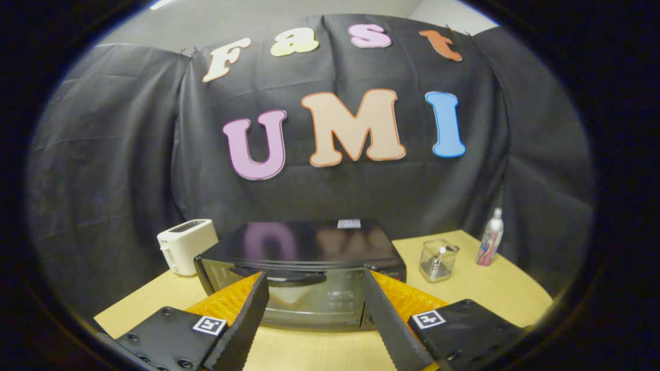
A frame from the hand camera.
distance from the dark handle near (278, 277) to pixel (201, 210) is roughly 85.2 centimetres
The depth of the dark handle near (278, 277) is 23.8 centimetres.
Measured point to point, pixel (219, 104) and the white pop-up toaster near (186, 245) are 76.3 centimetres apart.
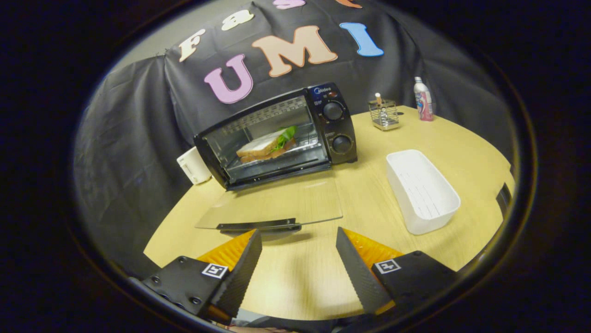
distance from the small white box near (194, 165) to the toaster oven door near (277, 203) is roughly 51.1 centimetres
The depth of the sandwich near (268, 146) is 31.6 centimetres.
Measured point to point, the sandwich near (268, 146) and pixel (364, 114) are 59.8 centimetres apart.
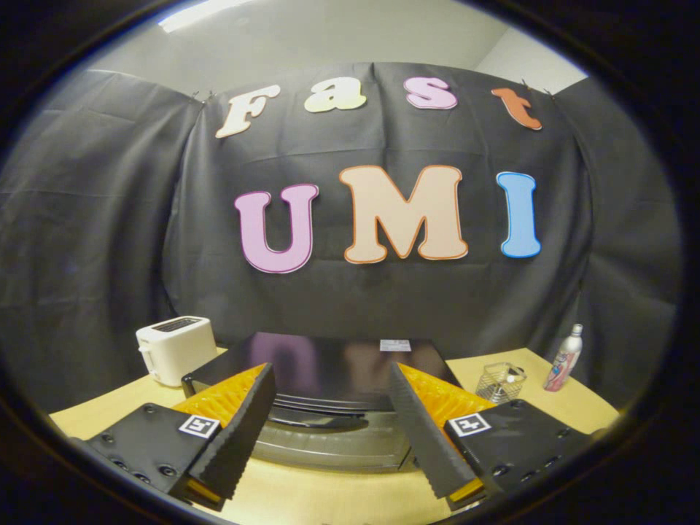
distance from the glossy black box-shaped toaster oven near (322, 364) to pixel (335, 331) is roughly 43.1 centimetres
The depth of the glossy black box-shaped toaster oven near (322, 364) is 31.4 centimetres.
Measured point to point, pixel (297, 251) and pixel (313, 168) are 31.9 centimetres apart.
